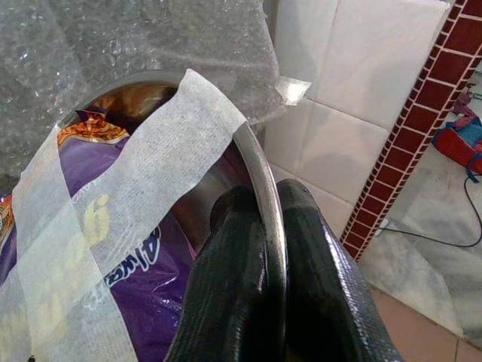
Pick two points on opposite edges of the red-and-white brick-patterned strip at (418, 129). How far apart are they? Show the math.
Actual span: about 6.9 cm
Endpoints: (397, 119), (432, 136)
Apparent span = sqrt((432 - 397)^2 + (136 - 119)^2) = 39 px
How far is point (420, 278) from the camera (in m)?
0.926
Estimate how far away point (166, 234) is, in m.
0.104
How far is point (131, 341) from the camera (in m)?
0.090
